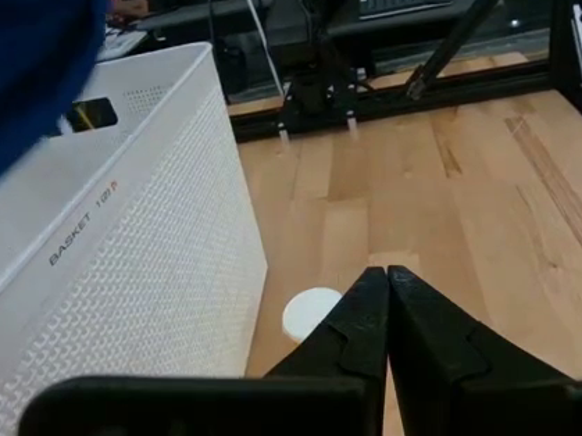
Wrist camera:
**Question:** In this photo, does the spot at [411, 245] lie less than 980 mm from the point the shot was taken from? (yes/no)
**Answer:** yes

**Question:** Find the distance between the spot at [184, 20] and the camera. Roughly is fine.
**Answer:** 986 mm

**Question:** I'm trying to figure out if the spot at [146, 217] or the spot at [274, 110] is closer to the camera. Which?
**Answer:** the spot at [146, 217]

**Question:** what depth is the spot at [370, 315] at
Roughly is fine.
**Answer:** 77 mm

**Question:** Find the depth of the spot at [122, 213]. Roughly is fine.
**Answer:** 215 mm

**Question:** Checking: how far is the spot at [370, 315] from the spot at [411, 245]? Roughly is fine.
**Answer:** 372 mm

